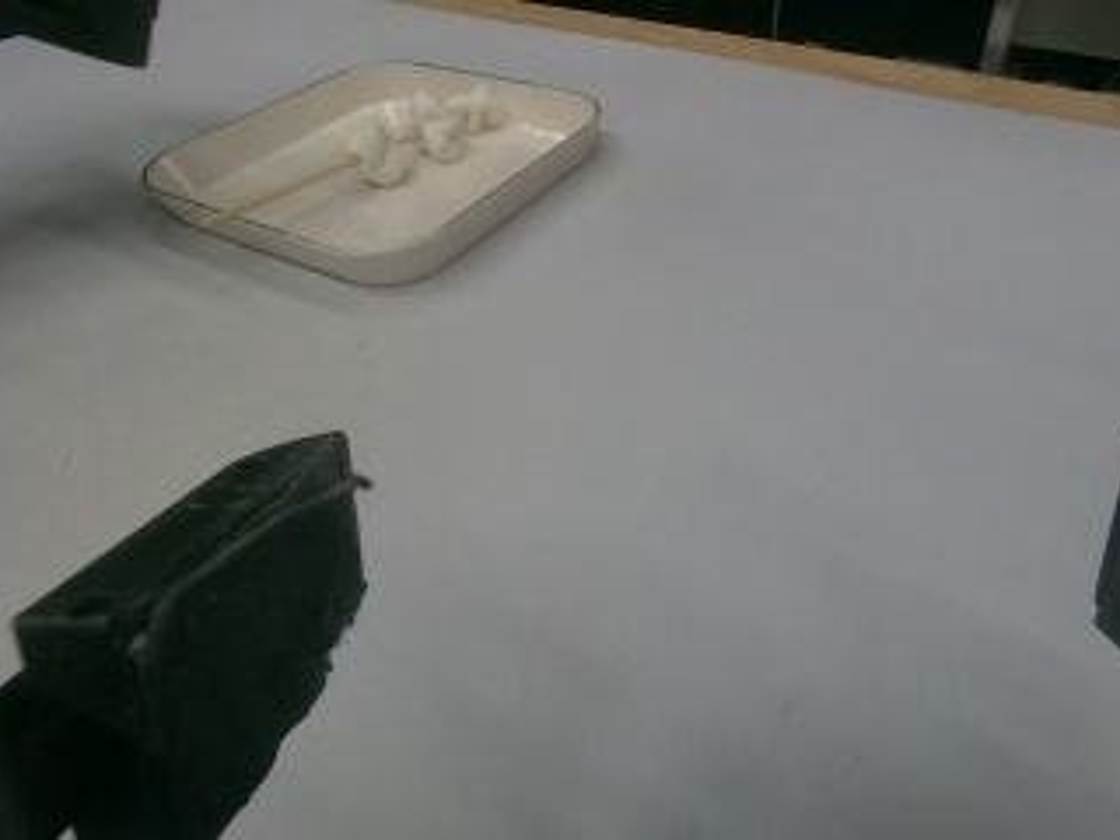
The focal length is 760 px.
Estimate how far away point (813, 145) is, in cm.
34.2
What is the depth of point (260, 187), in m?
0.329
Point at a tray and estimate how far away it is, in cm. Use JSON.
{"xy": [435, 246], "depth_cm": 26.5}
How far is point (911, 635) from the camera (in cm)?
16.6
